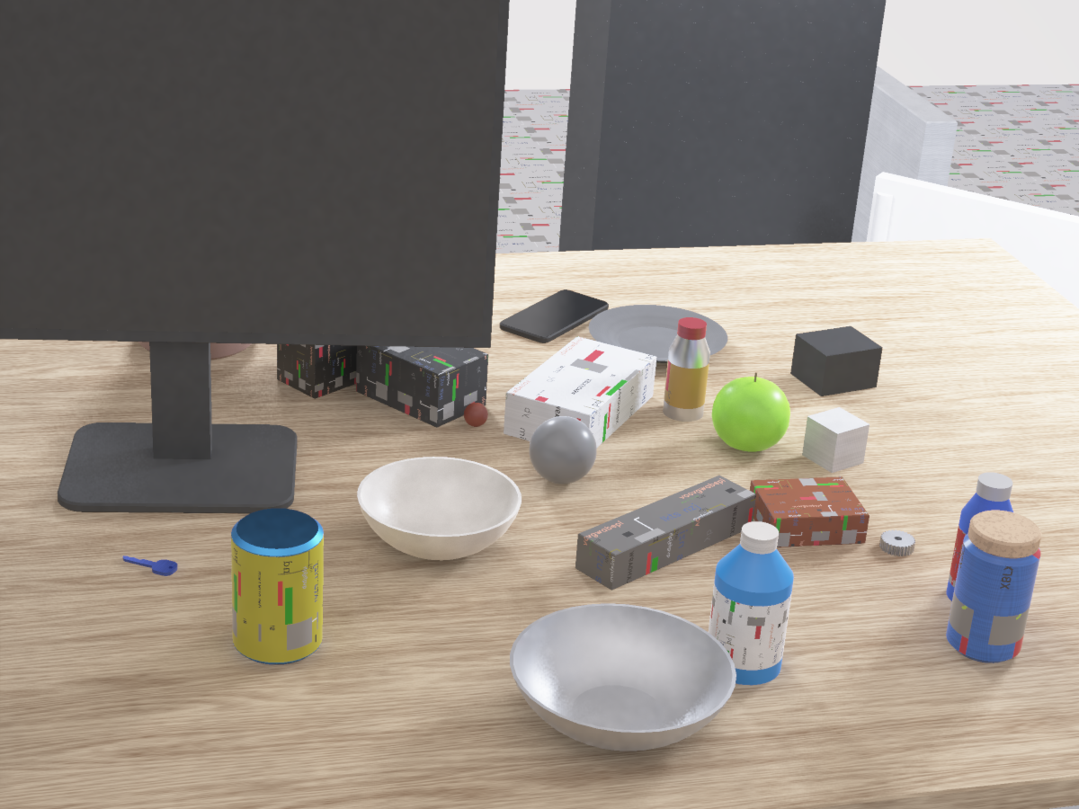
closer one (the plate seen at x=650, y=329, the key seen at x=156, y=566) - the key
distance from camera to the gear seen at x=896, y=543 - 1.73 m
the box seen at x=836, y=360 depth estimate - 2.02 m
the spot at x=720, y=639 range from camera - 1.52 m
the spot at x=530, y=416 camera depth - 1.88 m
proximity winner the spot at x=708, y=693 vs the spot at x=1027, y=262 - the spot at x=708, y=693
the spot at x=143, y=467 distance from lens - 1.77 m
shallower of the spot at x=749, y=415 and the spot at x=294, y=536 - the spot at x=294, y=536
